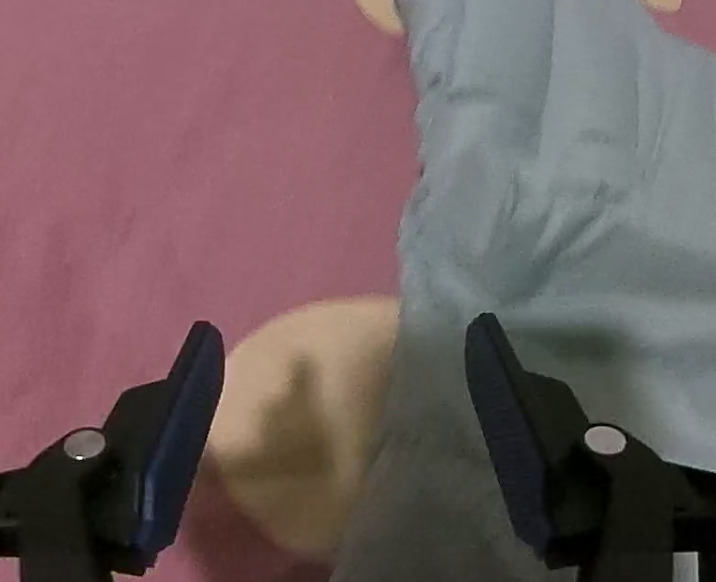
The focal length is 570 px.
how far behind the surface at (42, 365), depth-wise, is the surface at (378, 283)?

4.4 cm

Give me the range from the camera to the surface at (244, 257).

20.9 cm

Are the camera and the surface at (510, 399) more than 22 cm apart? Write 1 for yes and 0 for no.

0

Estimate the distance from the camera to the surface at (116, 323).

18.6 cm

At what distance from the camera does the surface at (53, 103) appear?

22.7 cm

Between the surface at (53, 103) and the surface at (510, 399), how far is it?

24.0 cm

What's the camera's distance to the surface at (555, 216)?

21.4 cm

